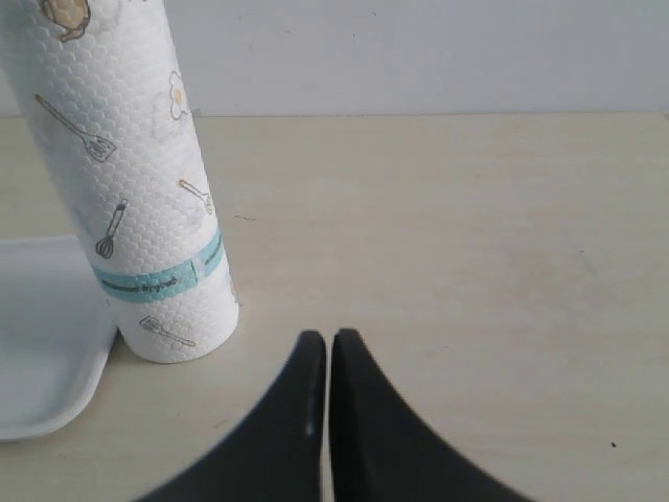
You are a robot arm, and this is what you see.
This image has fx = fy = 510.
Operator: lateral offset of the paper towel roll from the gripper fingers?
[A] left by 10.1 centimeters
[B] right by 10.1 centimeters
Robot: [A] left by 10.1 centimeters
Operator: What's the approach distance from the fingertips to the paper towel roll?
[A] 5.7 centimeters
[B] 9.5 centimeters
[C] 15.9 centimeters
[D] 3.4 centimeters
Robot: [C] 15.9 centimeters
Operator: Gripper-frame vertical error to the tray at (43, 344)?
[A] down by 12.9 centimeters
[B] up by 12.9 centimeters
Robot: [A] down by 12.9 centimeters
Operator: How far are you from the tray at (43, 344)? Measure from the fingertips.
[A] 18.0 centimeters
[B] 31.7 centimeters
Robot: [B] 31.7 centimeters
